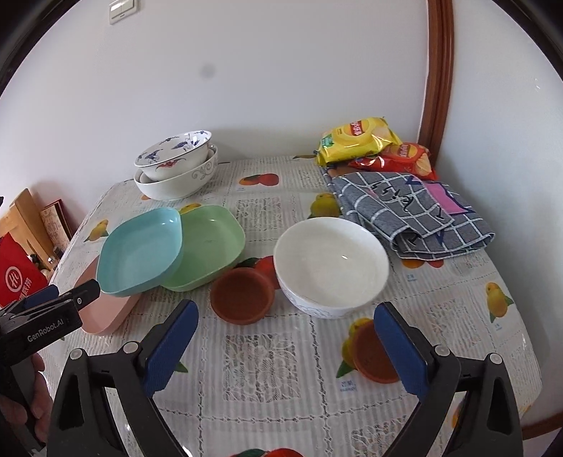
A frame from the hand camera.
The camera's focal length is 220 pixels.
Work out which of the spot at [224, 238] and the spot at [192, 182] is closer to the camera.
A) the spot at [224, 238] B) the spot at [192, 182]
A)
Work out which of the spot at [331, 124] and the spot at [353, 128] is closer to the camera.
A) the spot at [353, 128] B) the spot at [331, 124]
A)
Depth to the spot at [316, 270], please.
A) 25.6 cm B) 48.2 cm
A)
